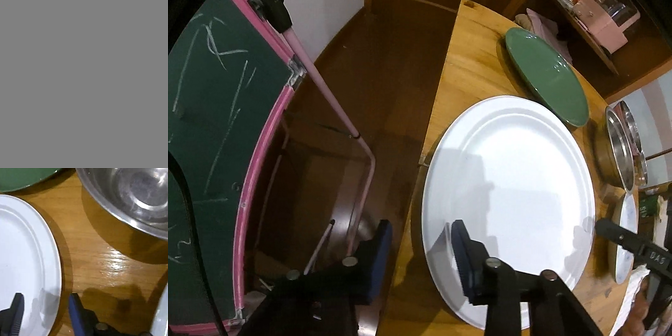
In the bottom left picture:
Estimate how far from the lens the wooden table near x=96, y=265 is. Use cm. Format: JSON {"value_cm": 15}
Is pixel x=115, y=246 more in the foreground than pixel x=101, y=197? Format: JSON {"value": false}
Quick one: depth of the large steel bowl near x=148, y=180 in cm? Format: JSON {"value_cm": 15}
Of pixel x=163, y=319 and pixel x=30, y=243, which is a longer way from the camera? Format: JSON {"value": "pixel x=30, y=243"}
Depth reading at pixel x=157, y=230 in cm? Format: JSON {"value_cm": 10}
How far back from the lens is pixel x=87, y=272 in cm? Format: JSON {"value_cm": 15}
